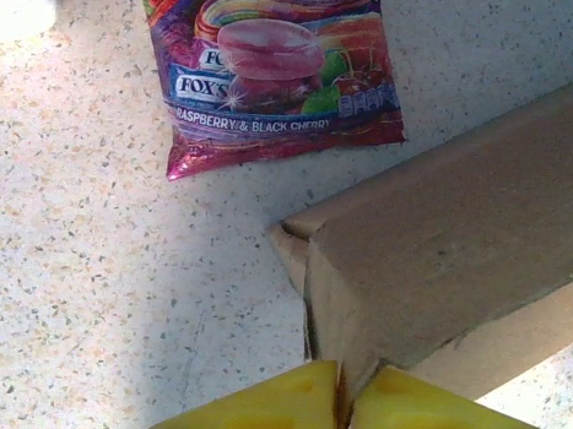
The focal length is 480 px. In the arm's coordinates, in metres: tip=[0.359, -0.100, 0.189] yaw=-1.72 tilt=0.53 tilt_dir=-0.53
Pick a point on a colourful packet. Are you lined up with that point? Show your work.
Colourful packet: pixel (264, 5)
Going straight down, the gripper lands at: (277, 277)
Offset right in the picture ≈ -0.009 m
Offset up in the picture ≈ 0.135 m
Picture right, in the arm's axes = (cos(yaw), sin(yaw)) = (cos(-1.72), sin(-1.72)) = (-0.149, -0.989)
Picture up, in the arm's axes = (-sin(yaw), cos(yaw)) = (0.989, -0.149)
Move = offset right × picture right + offset up × picture up = -0.009 × (-0.149, -0.989) + 0.135 × (0.989, -0.149) = (0.135, -0.011) m
New position = tip + move = (0.359, -0.100) + (0.135, -0.011) = (0.494, -0.111) m
Distance to move = √(0.135² + (-0.011)²) = 0.135 m
Lined up (within 0.02 m)? 0.135 ≥ 0.02, so no
